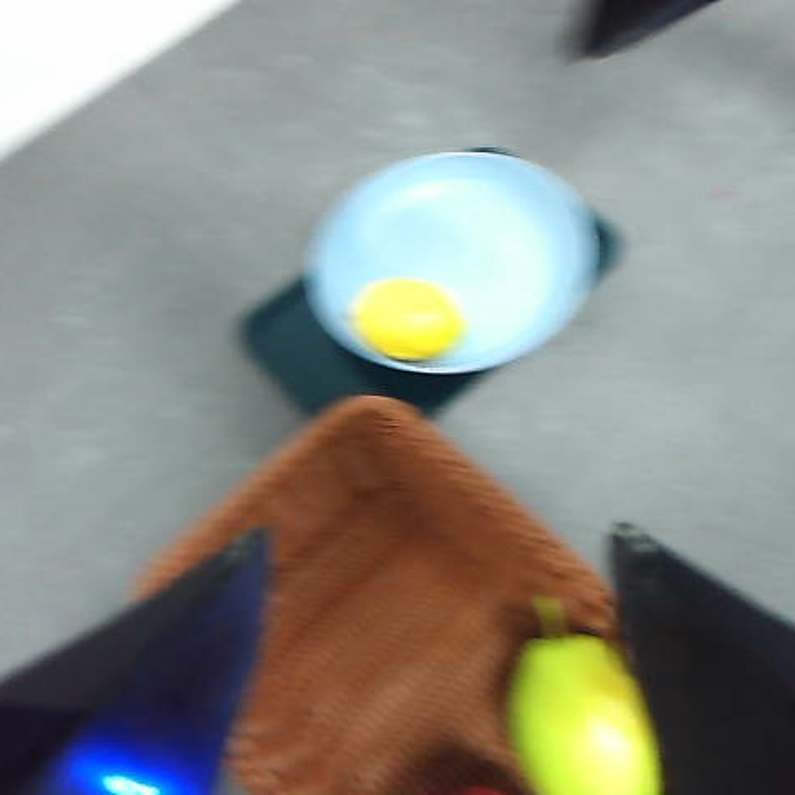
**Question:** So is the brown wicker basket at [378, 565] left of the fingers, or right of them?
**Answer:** Left

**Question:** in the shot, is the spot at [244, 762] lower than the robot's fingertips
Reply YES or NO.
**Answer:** YES

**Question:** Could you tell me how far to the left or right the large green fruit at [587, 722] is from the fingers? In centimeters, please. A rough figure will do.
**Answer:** 7cm right

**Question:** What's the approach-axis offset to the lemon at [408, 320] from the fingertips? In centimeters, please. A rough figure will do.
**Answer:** 37cm

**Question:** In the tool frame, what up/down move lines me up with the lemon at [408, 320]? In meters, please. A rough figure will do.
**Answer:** 0.05m down

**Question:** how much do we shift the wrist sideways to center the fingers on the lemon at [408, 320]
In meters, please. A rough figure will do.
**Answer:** 0.02m left

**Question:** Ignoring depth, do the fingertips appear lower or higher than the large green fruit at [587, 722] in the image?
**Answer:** Higher

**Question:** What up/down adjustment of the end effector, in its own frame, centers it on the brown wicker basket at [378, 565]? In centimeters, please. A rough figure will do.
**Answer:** 19cm down

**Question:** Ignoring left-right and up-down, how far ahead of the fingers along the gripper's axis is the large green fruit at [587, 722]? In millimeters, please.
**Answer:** 156mm

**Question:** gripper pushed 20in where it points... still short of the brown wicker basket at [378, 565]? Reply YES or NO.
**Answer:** NO

